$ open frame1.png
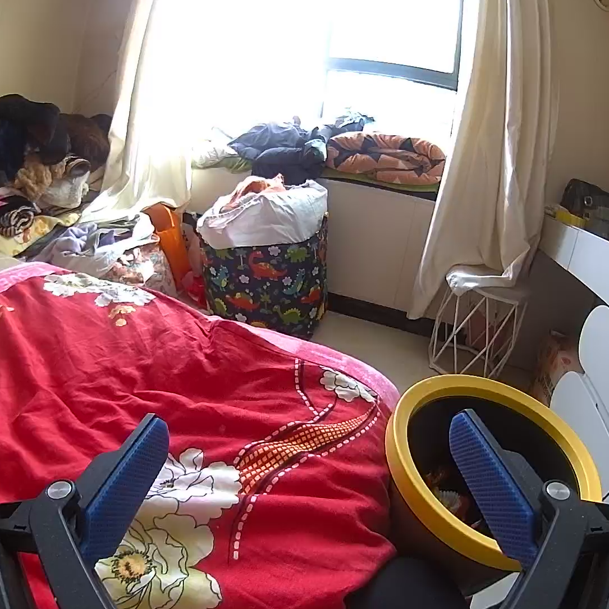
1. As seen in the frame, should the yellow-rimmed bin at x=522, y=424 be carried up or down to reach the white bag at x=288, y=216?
Up.
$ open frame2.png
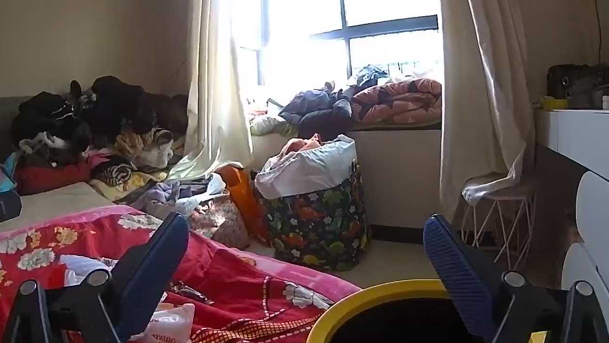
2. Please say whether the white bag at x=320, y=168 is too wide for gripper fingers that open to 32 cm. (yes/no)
No.
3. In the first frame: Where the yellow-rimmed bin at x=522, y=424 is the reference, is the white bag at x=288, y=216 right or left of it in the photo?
Left.
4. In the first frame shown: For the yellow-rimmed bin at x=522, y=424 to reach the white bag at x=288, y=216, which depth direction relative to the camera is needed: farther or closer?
Farther.
